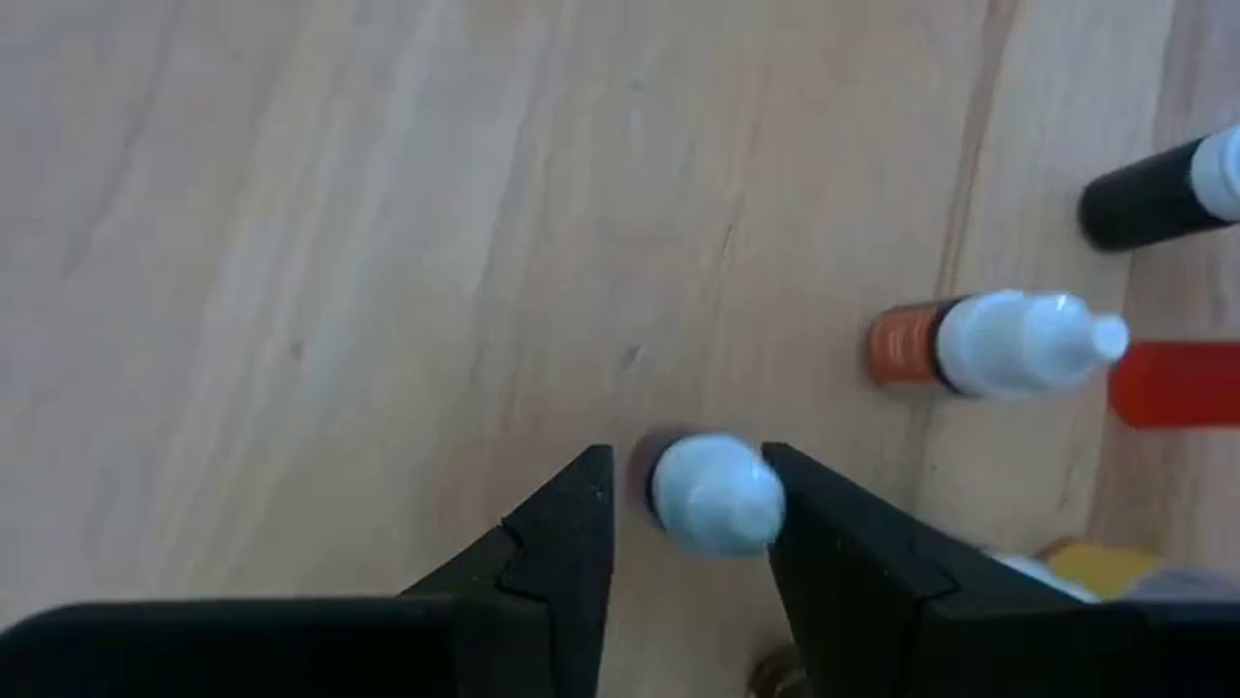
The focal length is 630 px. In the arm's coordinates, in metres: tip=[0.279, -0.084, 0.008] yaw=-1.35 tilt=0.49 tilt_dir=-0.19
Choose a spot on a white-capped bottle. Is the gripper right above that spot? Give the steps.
White-capped bottle: at (715, 493)
Spot straight below the gripper: (683, 464)
Gap right in the image ≈ -0.002 m
Gap up in the image ≈ -0.003 m
Image right, in the arm's axes = (cos(yaw), sin(yaw)) = (cos(-1.35), sin(-1.35)) = (0.219, -0.976)
Image up, in the arm's axes = (-sin(yaw), cos(yaw)) = (0.976, 0.219)
Move = gap right · image right + gap up · image up = -0.002 · (0.219, -0.976) + (-0.003) · (0.976, 0.219) = (-0.003, 0.001) m
Goal = tip + move = (0.279, -0.084) + (-0.003, 0.001) = (0.276, -0.083) m
Length of the move = √((-0.003)² + 0.001²) = 0.003 m
Lined up (within 0.02 m)? 0.003 < 0.02, so yes
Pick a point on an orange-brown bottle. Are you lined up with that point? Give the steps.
Orange-brown bottle: at (989, 344)
Spot straight below the gripper: (683, 464)
Gap right in the image ≈ 0.045 m
Gap up in the image ≈ 0.020 m
Image right, in the arm's axes = (cos(yaw), sin(yaw)) = (cos(-1.35), sin(-1.35)) = (0.219, -0.976)
Image up, in the arm's axes = (-sin(yaw), cos(yaw)) = (0.976, 0.219)
Move = gap right · image right + gap up · image up = 0.045 · (0.219, -0.976) + 0.020 · (0.976, 0.219) = (0.029, -0.040) m
Goal = tip + move = (0.279, -0.084) + (0.029, -0.040) = (0.308, -0.124) m
Length of the move = √(0.029² + (-0.040)²) = 0.049 m
Lined up (within 0.02 m)? 0.049 ≥ 0.02, so no
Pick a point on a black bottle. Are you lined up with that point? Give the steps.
Black bottle: at (1163, 190)
Spot straight below the gripper: (683, 464)
Gap right in the image ≈ 0.098 m
Gap up in the image ≈ 0.053 m
Image right, in the arm's axes = (cos(yaw), sin(yaw)) = (cos(-1.35), sin(-1.35)) = (0.219, -0.976)
Image up, in the arm's axes = (-sin(yaw), cos(yaw)) = (0.976, 0.219)
Move = gap right · image right + gap up · image up = 0.098 · (0.219, -0.976) + 0.053 · (0.976, 0.219) = (0.073, -0.084) m
Goal = tip + move = (0.279, -0.084) + (0.073, -0.084) = (0.352, -0.168) m
Length of the move = √(0.073² + (-0.084)²) = 0.111 m
Lined up (within 0.02 m)? 0.111 ≥ 0.02, so no
